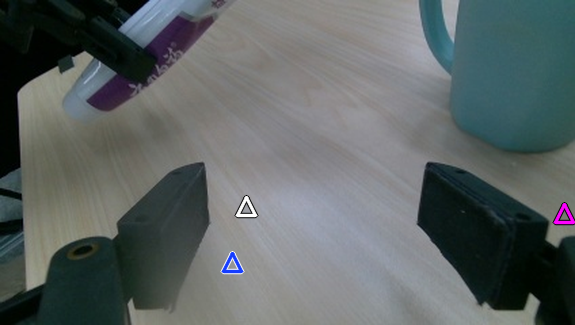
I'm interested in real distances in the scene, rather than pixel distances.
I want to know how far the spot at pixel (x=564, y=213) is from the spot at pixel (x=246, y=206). 17.3cm
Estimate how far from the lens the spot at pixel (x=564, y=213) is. 14.6cm
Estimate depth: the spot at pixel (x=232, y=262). 17.5cm
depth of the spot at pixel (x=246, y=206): 19.7cm
